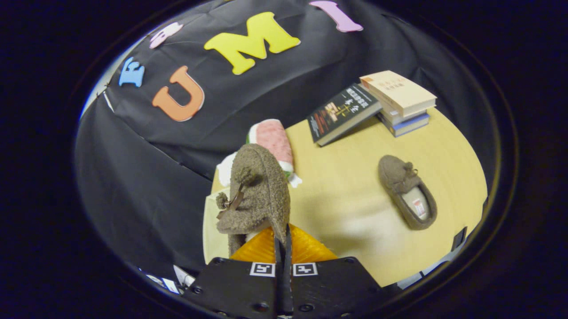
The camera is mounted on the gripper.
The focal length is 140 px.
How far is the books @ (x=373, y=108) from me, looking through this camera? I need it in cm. 35 cm
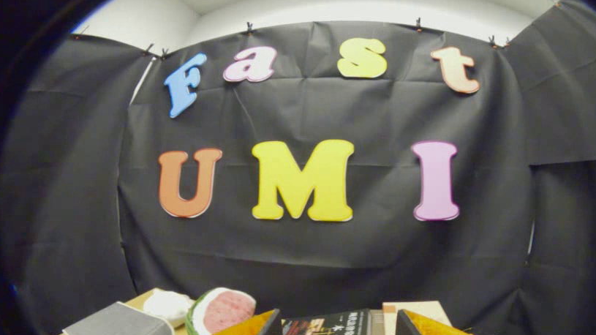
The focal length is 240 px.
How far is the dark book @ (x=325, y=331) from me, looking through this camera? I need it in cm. 43 cm
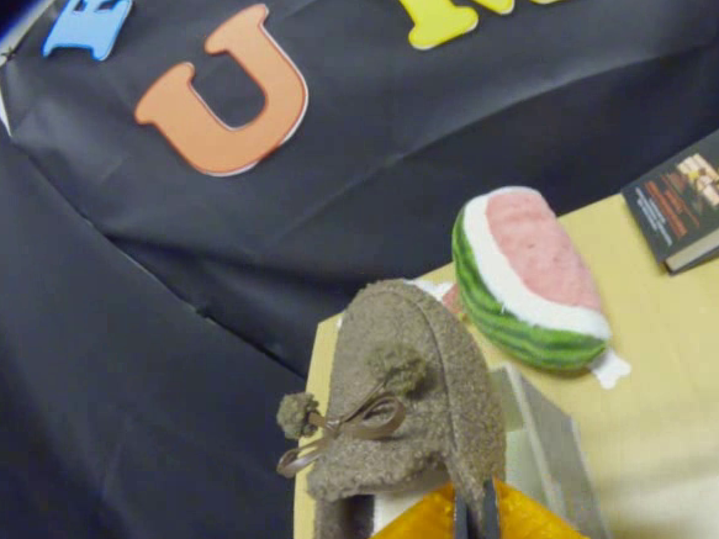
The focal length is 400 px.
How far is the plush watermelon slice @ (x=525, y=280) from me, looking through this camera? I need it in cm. 37 cm
